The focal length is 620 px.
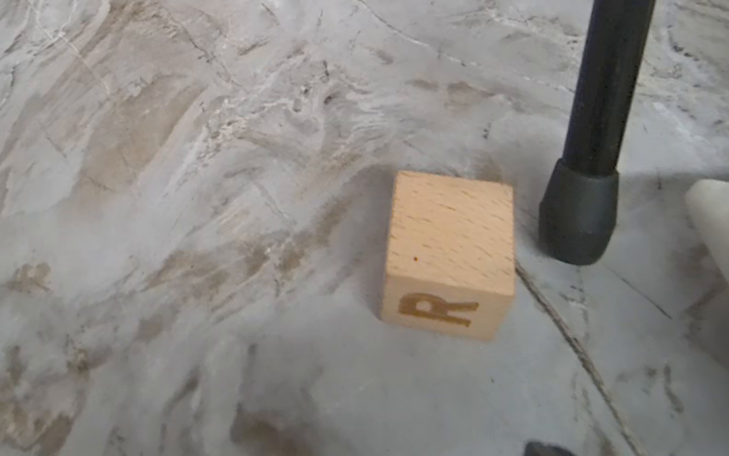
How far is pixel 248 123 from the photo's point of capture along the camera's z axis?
214 millimetres

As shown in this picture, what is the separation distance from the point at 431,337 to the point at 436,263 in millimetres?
28

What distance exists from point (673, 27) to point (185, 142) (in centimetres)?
17.6

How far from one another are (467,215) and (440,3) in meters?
0.109

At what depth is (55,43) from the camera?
9.02 inches

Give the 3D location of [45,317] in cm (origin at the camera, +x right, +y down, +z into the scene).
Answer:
(-9.7, 2.6, 17.8)

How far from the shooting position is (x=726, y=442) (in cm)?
17.6

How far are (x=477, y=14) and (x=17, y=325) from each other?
19.1 centimetres

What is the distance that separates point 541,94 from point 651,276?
63 mm

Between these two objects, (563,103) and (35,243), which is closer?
(35,243)

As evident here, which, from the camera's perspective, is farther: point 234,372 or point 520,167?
point 520,167

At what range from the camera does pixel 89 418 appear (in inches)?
6.56

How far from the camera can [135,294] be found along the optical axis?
7.22 inches

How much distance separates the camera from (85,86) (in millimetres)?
219

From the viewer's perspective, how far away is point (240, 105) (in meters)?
0.217

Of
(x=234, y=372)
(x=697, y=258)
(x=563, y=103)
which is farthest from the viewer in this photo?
(x=563, y=103)

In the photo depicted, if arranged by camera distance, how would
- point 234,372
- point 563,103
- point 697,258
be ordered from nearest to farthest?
point 234,372 < point 697,258 < point 563,103

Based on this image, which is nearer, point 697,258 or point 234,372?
point 234,372

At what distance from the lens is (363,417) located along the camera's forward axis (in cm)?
17.2

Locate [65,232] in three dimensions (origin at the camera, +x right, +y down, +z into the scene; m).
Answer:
(-0.099, 0.002, 0.191)

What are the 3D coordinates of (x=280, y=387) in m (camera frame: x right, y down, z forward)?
(-0.024, 0.040, 0.174)

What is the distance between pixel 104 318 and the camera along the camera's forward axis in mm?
179

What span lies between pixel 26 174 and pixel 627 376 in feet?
0.623
